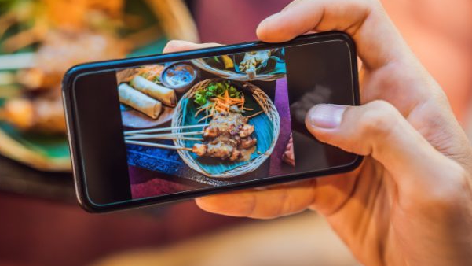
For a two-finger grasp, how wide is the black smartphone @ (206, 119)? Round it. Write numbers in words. seven centimetres
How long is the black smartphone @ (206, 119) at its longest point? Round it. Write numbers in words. fifteen centimetres
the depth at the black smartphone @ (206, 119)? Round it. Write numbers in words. thirty-seven centimetres
